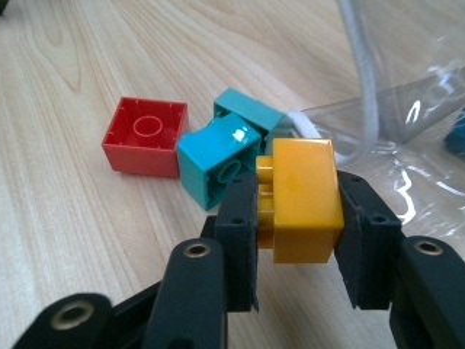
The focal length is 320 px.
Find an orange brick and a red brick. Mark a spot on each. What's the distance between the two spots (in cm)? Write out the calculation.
Orange brick: pixel (298, 198), depth ≈ 9.0 cm
Red brick: pixel (141, 138), depth ≈ 14.2 cm
Difference in the image plane ≈ 6.9 cm
Depth difference = 14.2 − 9.0 = 5.2 cm
Distance = √(difference in the image plane² + depth difference²) = √(6.9² + 5.2²) = 8.6 cm
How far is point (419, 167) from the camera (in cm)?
18.0
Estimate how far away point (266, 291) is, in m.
0.13
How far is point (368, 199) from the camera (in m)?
0.08
